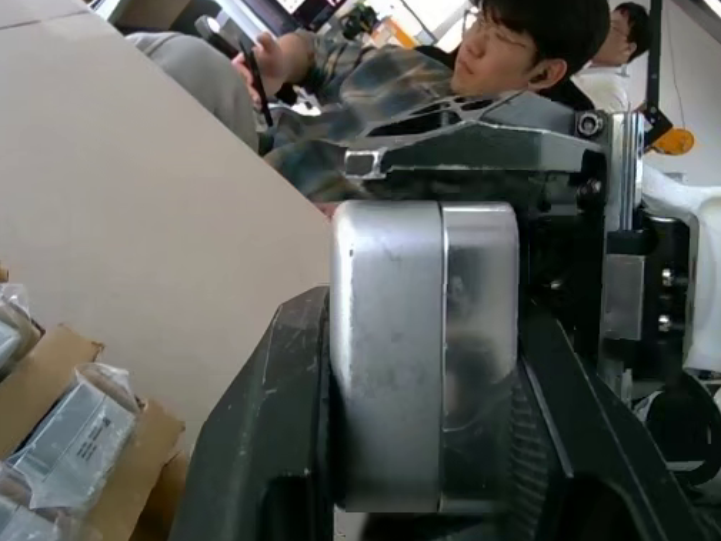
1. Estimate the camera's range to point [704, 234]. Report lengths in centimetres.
12.7 cm
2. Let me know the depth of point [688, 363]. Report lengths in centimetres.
12.9 cm
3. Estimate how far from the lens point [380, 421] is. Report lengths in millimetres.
72 mm
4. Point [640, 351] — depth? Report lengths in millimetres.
122 mm
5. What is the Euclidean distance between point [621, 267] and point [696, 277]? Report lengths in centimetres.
2.1 cm
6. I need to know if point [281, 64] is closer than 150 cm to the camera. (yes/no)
yes
